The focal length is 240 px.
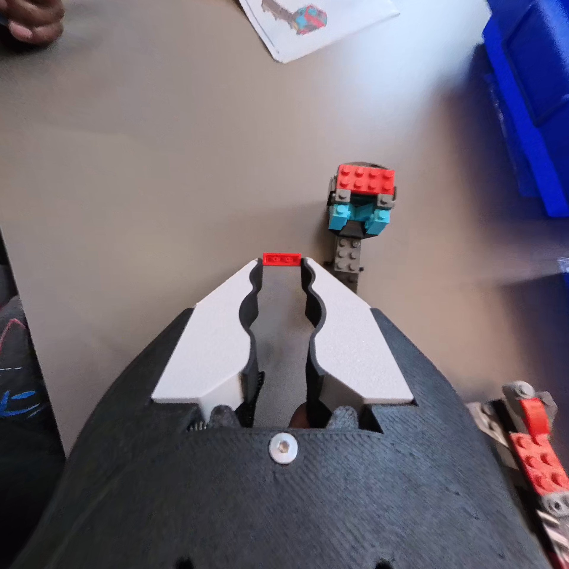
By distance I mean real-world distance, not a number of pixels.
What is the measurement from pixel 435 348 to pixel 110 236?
0.243 m

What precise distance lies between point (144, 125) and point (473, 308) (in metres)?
0.294

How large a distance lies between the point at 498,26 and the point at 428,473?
30.0 centimetres

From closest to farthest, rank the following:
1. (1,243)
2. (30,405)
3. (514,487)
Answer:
1. (514,487)
2. (30,405)
3. (1,243)

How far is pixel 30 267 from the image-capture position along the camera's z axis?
17.5 centimetres

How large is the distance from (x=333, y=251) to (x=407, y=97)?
0.518 ft

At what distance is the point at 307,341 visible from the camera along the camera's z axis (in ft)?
0.522

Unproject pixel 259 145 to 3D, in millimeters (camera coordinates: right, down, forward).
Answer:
(-21, -115, 197)

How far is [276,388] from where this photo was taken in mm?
152

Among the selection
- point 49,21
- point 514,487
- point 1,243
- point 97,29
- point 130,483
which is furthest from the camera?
point 97,29

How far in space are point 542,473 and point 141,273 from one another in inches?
10.00

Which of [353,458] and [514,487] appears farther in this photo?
[514,487]

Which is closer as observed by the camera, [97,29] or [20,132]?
[20,132]

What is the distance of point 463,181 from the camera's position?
0.186 meters

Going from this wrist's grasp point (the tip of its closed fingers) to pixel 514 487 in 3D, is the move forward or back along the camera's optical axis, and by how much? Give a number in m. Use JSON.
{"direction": "back", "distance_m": 0.029}

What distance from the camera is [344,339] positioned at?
8.2cm

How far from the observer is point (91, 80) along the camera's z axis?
217 mm

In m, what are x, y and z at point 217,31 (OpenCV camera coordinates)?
(-0.064, -0.242, 0.229)

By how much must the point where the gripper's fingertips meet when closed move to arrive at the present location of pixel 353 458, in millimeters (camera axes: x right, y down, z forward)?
(16, 51, -104)

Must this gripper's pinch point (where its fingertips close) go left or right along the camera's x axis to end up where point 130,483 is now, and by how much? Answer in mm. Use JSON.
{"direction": "left", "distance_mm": 28}

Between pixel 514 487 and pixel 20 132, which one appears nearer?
pixel 514 487

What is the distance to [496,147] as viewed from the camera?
0.192 metres

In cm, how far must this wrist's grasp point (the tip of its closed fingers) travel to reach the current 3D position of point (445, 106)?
20.1

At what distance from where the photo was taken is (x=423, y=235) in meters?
0.176

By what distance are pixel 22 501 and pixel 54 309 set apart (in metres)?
0.109

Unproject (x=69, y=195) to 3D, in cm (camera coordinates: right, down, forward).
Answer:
(-17.0, -7.0, 18.9)

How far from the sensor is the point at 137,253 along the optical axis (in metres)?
0.176
